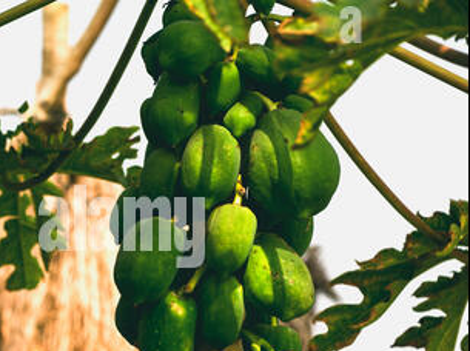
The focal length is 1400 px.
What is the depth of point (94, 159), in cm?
268.8
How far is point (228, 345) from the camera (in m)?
2.004
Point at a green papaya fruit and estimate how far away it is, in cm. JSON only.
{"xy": [290, 168], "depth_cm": 200.7}
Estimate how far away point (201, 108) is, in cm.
211.8
